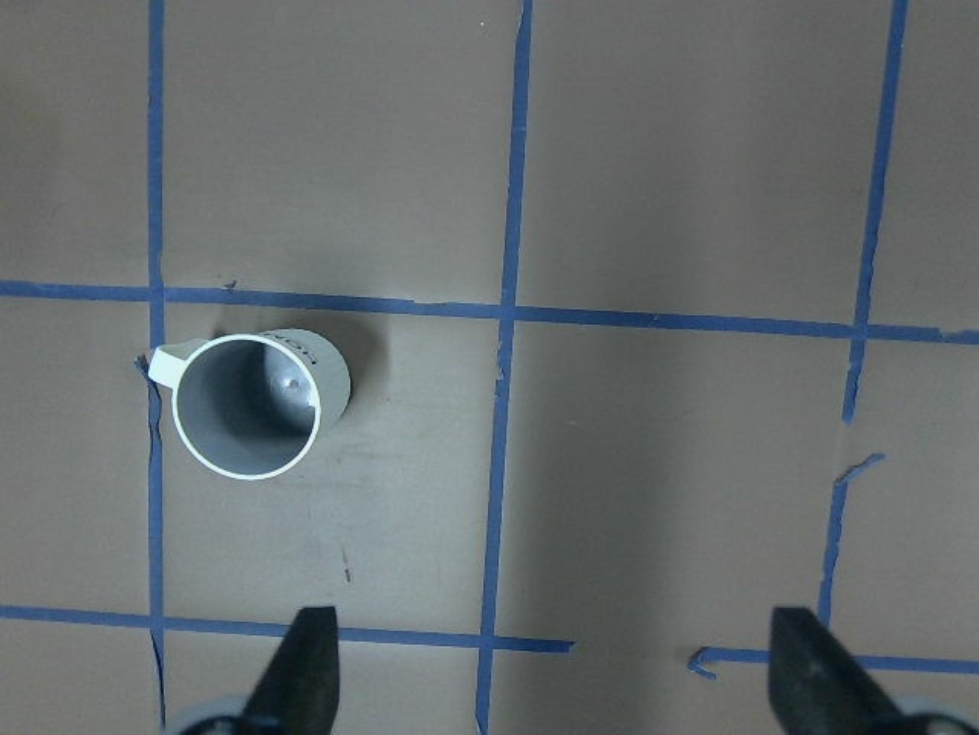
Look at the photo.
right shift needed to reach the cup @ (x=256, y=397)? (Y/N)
N

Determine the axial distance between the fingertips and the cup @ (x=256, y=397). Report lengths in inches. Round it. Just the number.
13

